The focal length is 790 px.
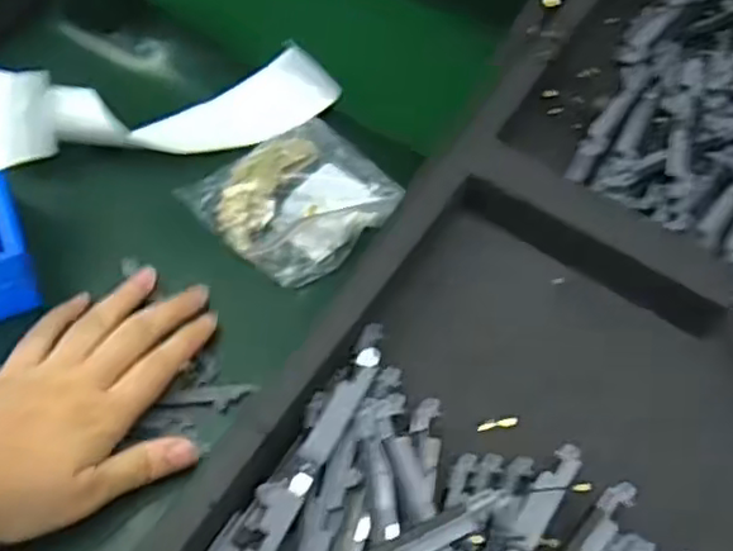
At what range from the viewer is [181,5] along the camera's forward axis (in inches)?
23.19

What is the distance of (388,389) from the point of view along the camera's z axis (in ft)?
0.904

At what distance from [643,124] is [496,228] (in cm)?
7.9

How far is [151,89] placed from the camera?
57.3cm

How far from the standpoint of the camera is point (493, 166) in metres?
0.311

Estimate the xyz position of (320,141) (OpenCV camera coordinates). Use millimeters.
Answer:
(-30, -88, 522)

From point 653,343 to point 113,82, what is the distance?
42.2 cm

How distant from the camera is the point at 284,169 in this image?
49.6 centimetres

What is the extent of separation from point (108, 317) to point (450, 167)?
22.2 centimetres

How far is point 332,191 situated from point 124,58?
190 millimetres

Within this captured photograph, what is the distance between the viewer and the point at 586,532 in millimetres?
253

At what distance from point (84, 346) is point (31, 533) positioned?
101 millimetres

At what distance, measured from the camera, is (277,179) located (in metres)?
0.489

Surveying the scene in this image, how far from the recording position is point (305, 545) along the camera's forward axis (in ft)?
0.822

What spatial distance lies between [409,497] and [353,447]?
0.024m

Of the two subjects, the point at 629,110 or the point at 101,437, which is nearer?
the point at 629,110

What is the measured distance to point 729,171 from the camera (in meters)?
0.336

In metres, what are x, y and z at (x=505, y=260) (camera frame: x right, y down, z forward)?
(0.055, -0.006, 0.319)

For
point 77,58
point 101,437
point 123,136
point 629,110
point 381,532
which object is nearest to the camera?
point 381,532

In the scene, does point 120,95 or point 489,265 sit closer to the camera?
point 489,265

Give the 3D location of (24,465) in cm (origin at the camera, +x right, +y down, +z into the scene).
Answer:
(-15.2, 8.4, 34.5)

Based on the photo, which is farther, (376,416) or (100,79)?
(100,79)

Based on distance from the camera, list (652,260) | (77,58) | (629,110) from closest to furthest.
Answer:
1. (652,260)
2. (629,110)
3. (77,58)
